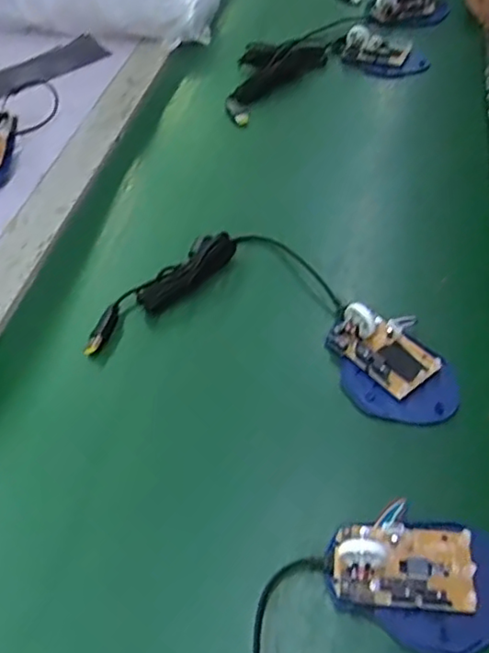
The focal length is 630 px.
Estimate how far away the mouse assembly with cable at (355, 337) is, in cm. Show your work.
Endpoints: (100, 316), (460, 394)
Real span ≈ 29.0 cm
Span in the image = sqrt((460 - 100)^2 + (394 - 316)^2) = 368 px
Distance = focal length * real span / span in the image = 630 * 29.0 / 368 = 49.6 cm
